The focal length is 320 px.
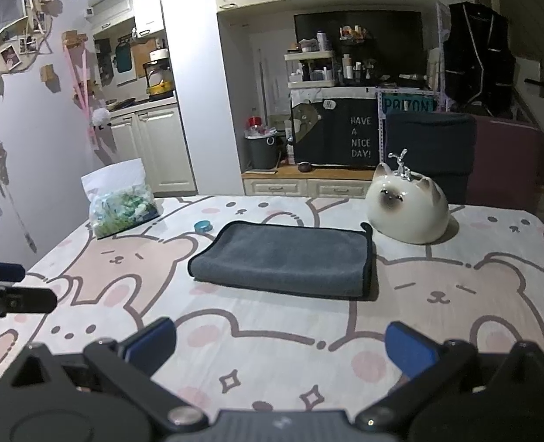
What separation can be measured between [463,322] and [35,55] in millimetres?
1436

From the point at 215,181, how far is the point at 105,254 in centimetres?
194.9

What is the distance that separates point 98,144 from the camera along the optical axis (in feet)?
3.974

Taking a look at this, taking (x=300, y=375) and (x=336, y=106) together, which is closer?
(x=300, y=375)

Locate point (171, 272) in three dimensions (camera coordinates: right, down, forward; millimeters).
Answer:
(-186, 93, 576)

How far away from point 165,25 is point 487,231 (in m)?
2.422

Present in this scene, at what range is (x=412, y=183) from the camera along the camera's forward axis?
54.5 cm

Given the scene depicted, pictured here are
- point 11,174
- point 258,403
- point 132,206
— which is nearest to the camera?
point 258,403

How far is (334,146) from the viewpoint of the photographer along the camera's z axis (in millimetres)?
2242

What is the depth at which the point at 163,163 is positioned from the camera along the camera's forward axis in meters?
2.667

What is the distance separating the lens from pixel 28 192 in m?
0.903

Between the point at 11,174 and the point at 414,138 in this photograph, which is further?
the point at 414,138

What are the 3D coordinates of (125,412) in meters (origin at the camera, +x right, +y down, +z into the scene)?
(-0.030, 0.037, 0.052)

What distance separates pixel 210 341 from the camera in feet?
1.370

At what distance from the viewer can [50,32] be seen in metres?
0.867

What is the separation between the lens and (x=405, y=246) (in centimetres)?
55.5

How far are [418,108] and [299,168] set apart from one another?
96.0cm

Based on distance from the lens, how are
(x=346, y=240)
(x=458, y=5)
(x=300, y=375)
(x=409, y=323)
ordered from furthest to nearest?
1. (x=458, y=5)
2. (x=346, y=240)
3. (x=409, y=323)
4. (x=300, y=375)

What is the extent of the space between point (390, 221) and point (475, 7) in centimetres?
180.6

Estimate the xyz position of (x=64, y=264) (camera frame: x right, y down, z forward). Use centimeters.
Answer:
(-49.6, 9.3, 65.4)

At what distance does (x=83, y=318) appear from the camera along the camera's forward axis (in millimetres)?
485

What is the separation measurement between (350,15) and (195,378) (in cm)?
246.4

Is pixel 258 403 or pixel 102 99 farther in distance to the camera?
pixel 102 99
